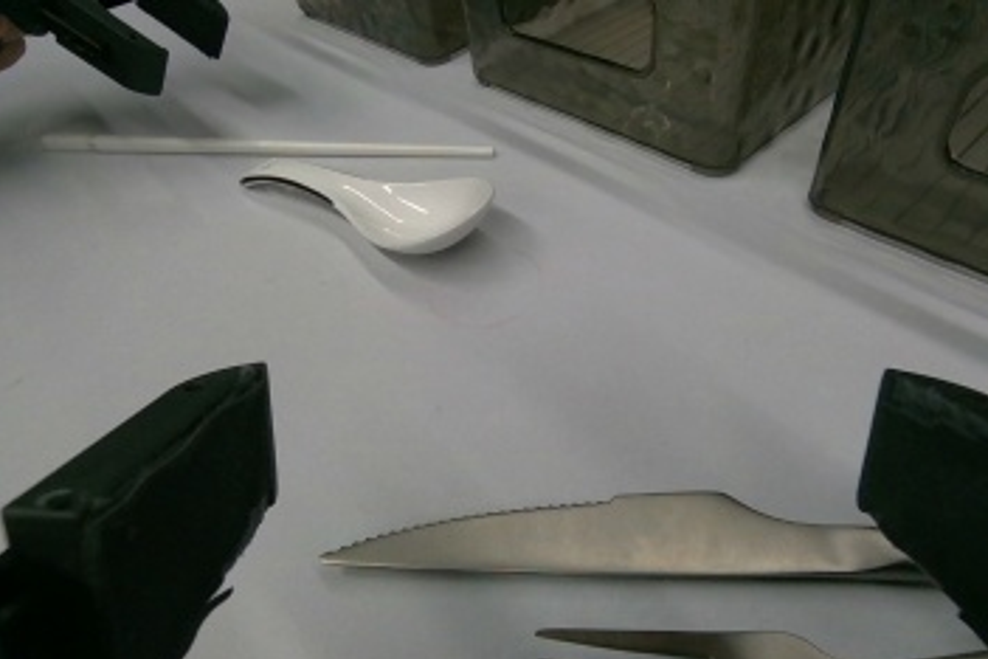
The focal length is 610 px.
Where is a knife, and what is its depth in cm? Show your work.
Position in the image: (654, 533)
Endpoints: (626, 576), (627, 497)
Apparent size = √((627 - 626)² + (576 - 497)²) = 79 px
Actual size ≈ 1.9 cm
Distance from the camera = focal length · actual size / apparent size = 610 · 1.9 / 79 = 14.7 cm
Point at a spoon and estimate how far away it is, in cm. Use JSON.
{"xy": [415, 218], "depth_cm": 21.8}
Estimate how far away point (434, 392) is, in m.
0.181
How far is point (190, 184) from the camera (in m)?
0.282
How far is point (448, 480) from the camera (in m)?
0.161
